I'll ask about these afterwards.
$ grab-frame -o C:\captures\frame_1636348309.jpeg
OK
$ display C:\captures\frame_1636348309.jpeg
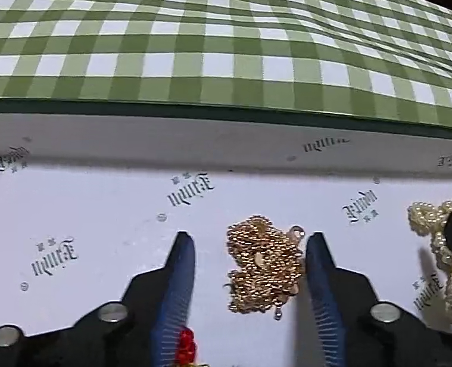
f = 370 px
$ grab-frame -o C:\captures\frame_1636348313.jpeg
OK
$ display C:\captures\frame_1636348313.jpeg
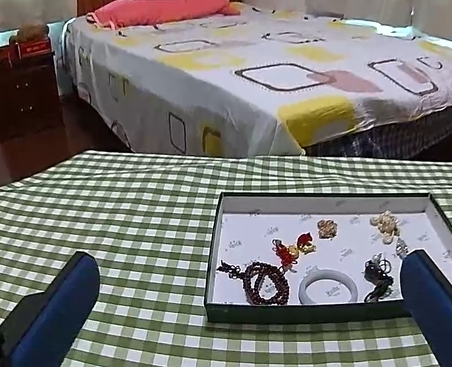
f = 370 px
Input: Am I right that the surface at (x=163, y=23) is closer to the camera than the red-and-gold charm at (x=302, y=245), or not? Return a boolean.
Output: False
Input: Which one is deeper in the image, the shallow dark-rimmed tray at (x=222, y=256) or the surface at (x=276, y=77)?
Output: surface at (x=276, y=77)
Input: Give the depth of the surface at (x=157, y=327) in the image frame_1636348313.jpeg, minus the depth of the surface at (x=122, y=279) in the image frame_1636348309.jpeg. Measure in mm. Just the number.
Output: 256
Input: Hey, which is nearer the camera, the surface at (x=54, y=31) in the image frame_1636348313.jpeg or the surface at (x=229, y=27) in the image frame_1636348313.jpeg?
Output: surface at (x=229, y=27) in the image frame_1636348313.jpeg
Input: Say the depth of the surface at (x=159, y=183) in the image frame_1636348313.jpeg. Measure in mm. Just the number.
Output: 632
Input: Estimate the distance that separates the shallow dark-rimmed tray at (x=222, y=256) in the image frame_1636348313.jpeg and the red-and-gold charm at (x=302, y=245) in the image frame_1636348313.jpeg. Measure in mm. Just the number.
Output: 108
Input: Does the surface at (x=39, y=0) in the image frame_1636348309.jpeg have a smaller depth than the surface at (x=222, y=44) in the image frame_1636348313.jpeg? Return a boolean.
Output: True
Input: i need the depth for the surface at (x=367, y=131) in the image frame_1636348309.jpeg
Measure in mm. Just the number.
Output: 134
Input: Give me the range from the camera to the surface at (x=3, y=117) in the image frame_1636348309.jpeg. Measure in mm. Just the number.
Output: 118
